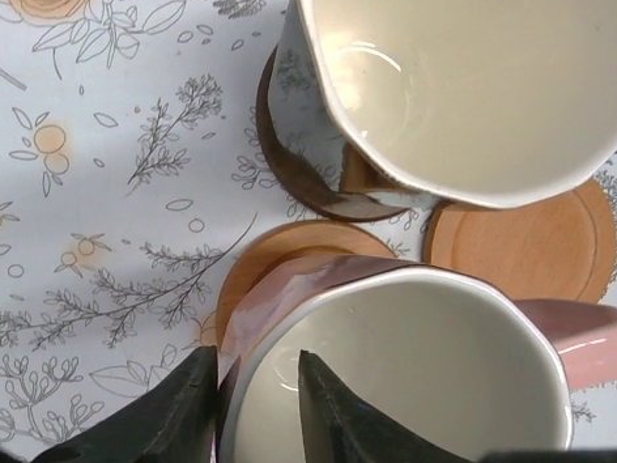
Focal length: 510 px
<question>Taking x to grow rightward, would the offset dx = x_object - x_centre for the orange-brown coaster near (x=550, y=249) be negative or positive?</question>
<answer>positive</answer>
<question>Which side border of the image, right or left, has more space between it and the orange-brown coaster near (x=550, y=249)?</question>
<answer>left</answer>
